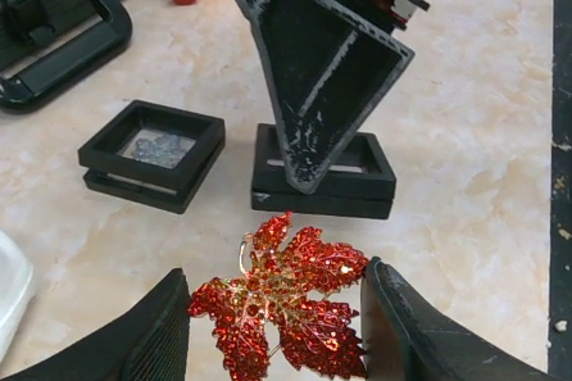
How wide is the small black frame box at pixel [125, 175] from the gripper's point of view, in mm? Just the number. 74
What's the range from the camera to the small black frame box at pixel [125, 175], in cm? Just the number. 33.2
